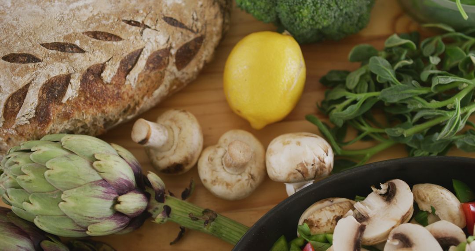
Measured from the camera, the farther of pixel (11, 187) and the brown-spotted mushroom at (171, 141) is the brown-spotted mushroom at (171, 141).
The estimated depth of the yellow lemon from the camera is 55.8 centimeters.
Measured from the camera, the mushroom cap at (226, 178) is 57.0 centimeters away.
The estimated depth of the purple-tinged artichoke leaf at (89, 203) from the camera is 50.2 centimeters.
